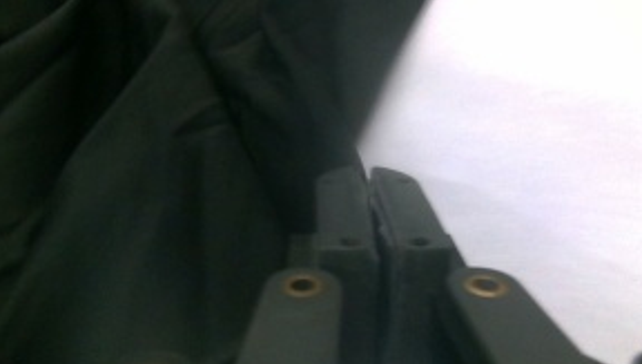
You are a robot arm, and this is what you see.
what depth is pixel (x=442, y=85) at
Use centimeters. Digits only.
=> 14.0
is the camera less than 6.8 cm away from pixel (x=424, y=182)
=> No
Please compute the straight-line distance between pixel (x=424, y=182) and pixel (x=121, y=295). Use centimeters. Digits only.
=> 7.9
